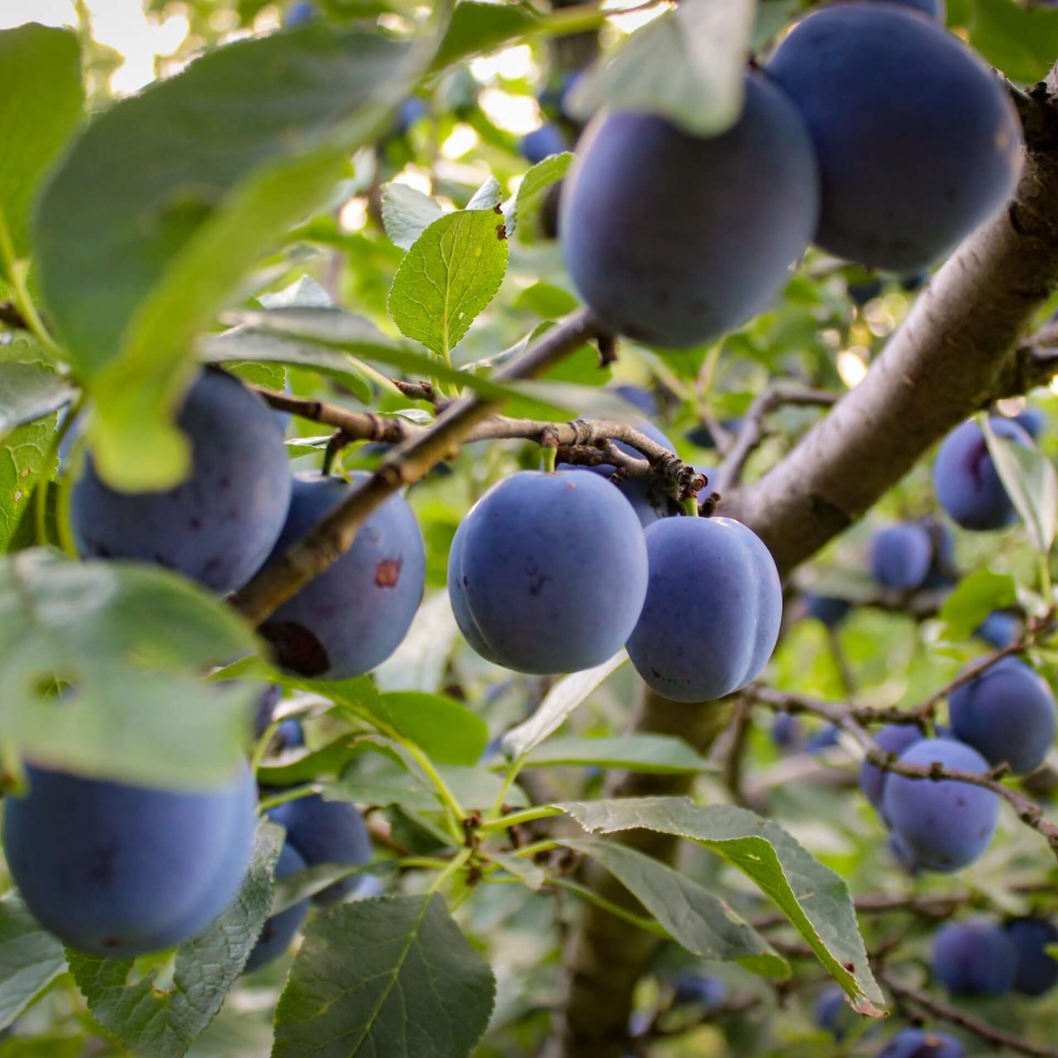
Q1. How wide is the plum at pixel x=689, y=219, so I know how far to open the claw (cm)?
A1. I'd put it at 3.8 centimeters.

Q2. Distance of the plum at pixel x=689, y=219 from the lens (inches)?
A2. Maybe 8.4 inches.

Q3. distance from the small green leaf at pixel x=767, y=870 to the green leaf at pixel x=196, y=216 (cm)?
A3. Straight line: 18.8 centimeters.

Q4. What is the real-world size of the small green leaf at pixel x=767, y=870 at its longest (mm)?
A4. It comes to about 79 millimeters.

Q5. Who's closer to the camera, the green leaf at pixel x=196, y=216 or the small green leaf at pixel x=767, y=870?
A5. That's the green leaf.

